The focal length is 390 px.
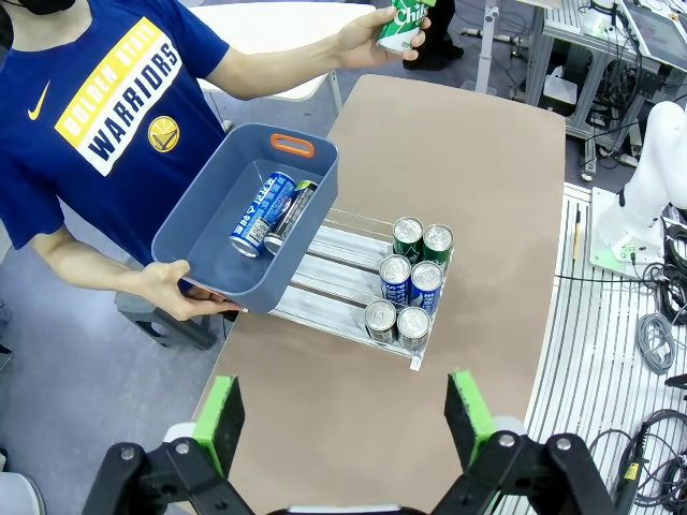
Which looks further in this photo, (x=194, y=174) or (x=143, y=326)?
(x=143, y=326)

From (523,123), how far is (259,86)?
666mm

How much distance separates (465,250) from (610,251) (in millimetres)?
444

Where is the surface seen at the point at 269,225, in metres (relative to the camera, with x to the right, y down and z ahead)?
(-0.111, -0.051, 0.561)

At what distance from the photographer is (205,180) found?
1.899ft

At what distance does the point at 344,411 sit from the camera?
667 mm

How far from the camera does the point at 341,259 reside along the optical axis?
0.789 meters

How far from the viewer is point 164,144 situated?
1.948ft

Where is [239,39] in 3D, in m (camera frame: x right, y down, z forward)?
(-0.398, -0.837, 1.260)

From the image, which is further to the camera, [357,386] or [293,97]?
[293,97]

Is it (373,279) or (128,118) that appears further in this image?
(373,279)

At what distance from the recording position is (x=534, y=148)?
2.811ft

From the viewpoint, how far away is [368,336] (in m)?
0.711

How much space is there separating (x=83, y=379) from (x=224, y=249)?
5.818ft

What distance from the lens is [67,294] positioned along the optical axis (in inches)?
76.50

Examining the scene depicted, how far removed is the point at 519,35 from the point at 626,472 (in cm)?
286.8

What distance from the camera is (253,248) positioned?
0.547 metres

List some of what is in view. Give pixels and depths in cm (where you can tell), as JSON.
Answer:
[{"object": "blue can", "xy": [260, 216], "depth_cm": 55.2}, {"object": "black can", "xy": [289, 216]}]
